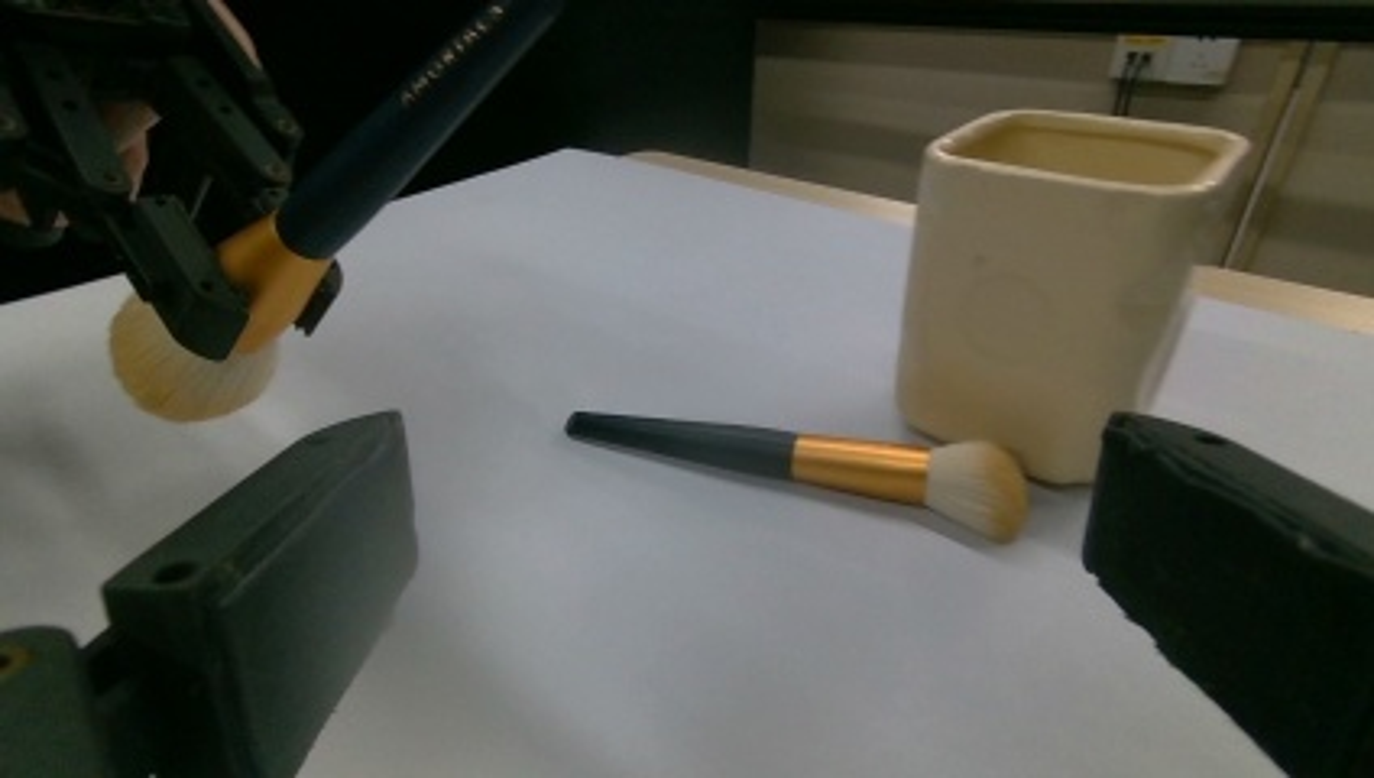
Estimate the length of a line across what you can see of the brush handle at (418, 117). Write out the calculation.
Actual size ≈ 1.5 cm
Edges: (392, 90), (442, 141)
Size in pixels = √((442 − 392)² + (141 − 90)²) = 71 px
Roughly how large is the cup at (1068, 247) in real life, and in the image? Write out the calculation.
Actual size ≈ 13.3 cm
Edges: (1031, 475), (1091, 114)
Size in pixels = √((1091 − 1031)² + (475 − 114)²) = 366 px
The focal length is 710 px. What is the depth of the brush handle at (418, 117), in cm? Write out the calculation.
Distance = focal length × actual size / size in pixels = 710 × 1.5 / 71 = 15.0 cm
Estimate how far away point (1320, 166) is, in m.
1.121
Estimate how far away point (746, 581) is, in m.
0.222
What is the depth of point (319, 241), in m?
0.173
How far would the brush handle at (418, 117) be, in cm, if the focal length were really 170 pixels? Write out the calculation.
Distance = focal length × actual size / size in pixels = 170 × 1.5 / 71 = 3.6 cm
